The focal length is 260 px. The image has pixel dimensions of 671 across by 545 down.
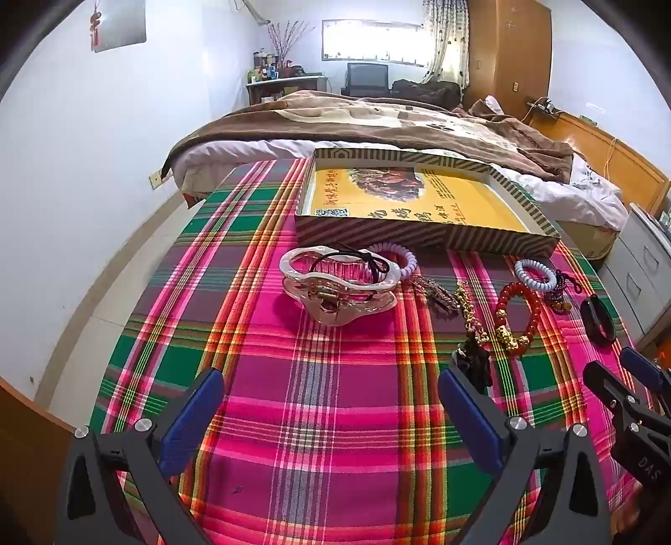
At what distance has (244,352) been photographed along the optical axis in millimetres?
175

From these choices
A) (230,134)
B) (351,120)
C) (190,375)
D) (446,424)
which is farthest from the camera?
(351,120)

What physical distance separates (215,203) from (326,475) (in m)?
0.355

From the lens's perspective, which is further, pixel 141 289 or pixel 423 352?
pixel 141 289

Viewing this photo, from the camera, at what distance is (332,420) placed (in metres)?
0.144

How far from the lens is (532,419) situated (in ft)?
0.420

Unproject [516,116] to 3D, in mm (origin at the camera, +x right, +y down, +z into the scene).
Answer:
(1501, -1448, 1313)

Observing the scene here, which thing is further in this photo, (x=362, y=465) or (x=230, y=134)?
(x=230, y=134)

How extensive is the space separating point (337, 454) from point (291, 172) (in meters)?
0.405

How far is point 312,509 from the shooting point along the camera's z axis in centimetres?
10.5

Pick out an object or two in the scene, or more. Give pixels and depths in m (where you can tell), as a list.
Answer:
- white wall (84, 168)
- gold chain (469, 313)
- lilac coil tie (407, 256)
- plaid cloth (319, 378): 0.163 m
- open striped box (424, 237): 0.241 m
- red bead bracelet (518, 319)

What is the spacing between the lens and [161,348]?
17.4 centimetres

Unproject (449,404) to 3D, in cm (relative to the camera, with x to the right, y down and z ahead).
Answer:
(4.9, 4.7, 9.3)

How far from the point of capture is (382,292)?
17.3 cm

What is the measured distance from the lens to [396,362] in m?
0.169

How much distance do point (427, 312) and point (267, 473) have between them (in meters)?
0.165

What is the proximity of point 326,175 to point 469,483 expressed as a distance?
41.2 centimetres

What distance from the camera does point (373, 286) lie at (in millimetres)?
170
